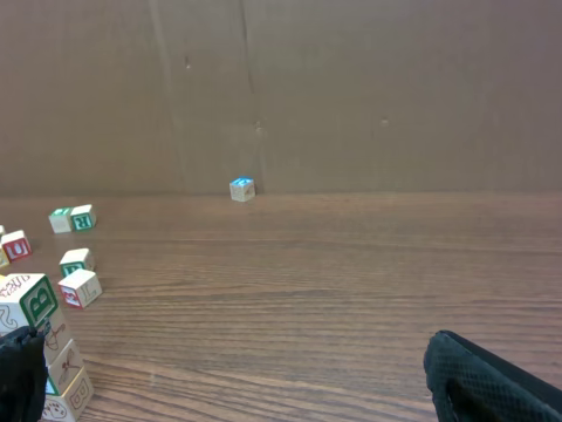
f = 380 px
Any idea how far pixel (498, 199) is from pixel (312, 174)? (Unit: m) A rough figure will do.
Approximately 0.26 m
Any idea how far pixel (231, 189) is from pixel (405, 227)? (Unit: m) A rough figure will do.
Approximately 0.28 m
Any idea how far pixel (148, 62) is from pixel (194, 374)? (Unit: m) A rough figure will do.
Approximately 0.49 m
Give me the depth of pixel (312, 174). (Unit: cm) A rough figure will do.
Approximately 63 cm
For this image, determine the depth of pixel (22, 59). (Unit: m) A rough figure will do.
Approximately 0.64 m
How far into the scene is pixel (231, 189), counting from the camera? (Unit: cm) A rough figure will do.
Approximately 63 cm
